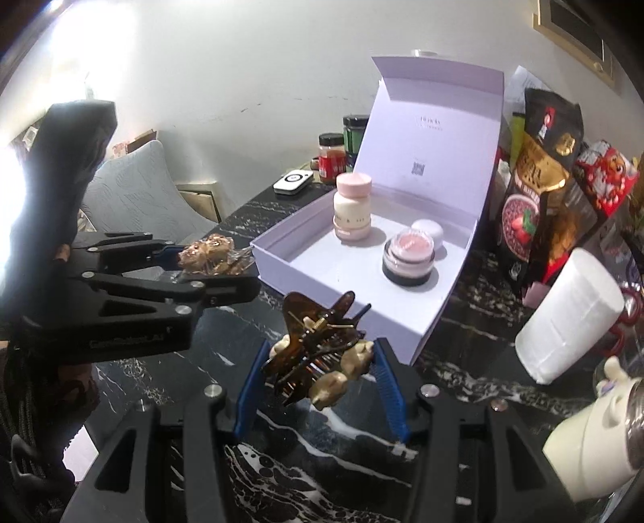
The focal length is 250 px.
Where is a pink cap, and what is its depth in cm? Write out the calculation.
Position in the image: (352, 184)
Edge pixels: (336, 184), (371, 184)
Apparent size = 371 − 336 = 35 px
Real size ≈ 4.8 cm
Depth = focal length × real size / apparent size = 250 × 4.8 / 35 = 34.3 cm
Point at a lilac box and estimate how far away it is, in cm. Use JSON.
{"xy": [428, 149], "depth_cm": 31.6}
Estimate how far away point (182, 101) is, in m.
0.69
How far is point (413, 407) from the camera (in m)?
0.07
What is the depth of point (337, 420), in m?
0.19
